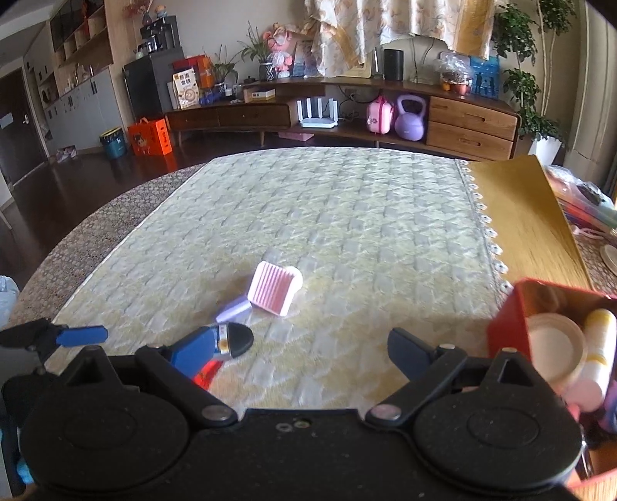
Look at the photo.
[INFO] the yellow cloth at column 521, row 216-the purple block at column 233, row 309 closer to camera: The purple block
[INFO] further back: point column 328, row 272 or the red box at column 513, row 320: Point column 328, row 272
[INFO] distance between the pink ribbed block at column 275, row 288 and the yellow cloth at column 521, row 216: 0.40 m
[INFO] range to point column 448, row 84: 1.22 m
